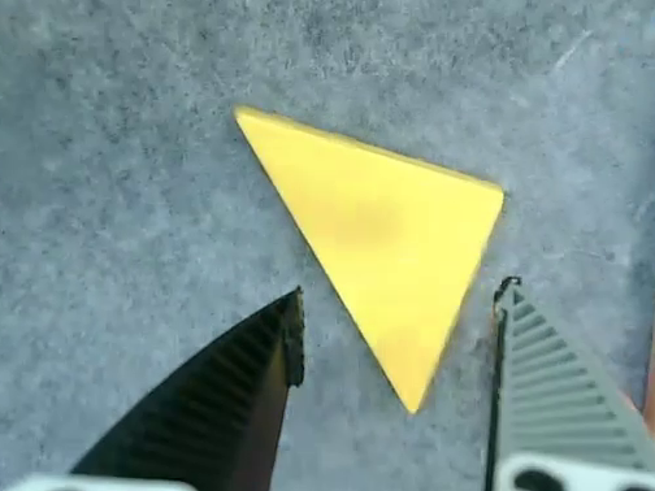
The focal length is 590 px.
The spot at <50, 352> has a depth from the camera of 176 millimeters.
The spot at <516, 160> has a depth from the camera of 147 millimeters.
The spot at <428, 144> has a depth from the camera of 147 millimeters.
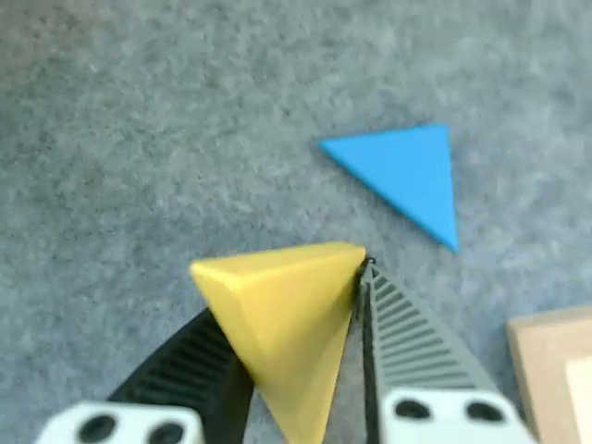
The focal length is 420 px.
The blue triangle at <401, 177> has a depth from the camera of 99 millimeters.
The spot at <7, 140> has a depth from the camera of 120 millimeters.
The spot at <516, 390> has a depth from the camera of 109 millimeters.
